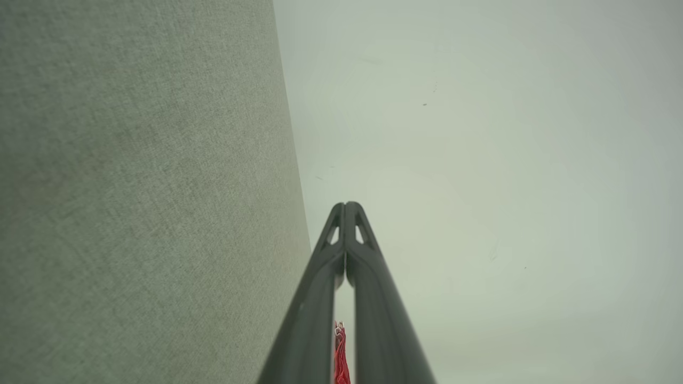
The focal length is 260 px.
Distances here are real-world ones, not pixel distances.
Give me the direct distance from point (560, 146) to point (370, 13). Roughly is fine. 41 cm
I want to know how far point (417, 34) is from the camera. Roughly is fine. 40 cm
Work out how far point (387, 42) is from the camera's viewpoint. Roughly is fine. 41 cm
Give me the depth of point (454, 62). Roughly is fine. 42 cm
